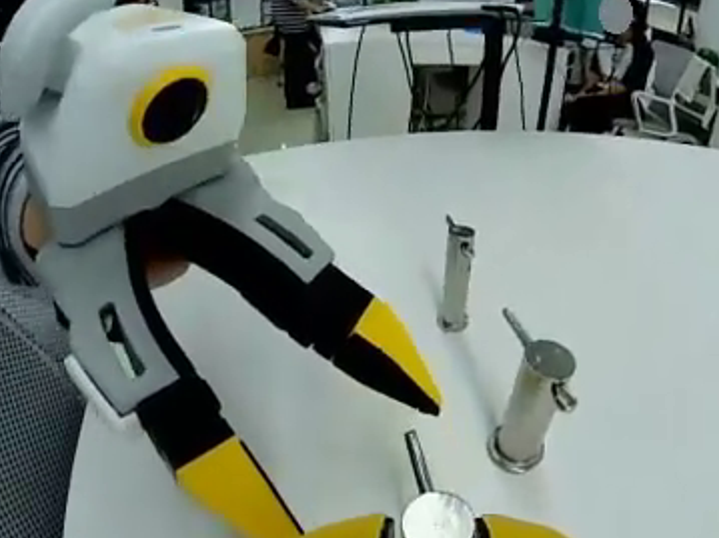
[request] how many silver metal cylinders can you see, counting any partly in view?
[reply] three
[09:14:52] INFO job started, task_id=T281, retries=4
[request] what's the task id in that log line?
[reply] the task id is T281.
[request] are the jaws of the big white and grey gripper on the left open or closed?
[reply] open
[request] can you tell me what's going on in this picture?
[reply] a white and grey gripper with yellow and black tips reaches over a white table with shiny metal cylinders on it, with people and chairs in the background.
[request] between the spot at (x=709, y=527) and the pin located at (x=437, y=523) which is further from camera
Use a full sentence.
[reply] Looking at the spot at (x=709, y=527) and the pin located at (x=437, y=523), the one further back is the spot at (x=709, y=527).
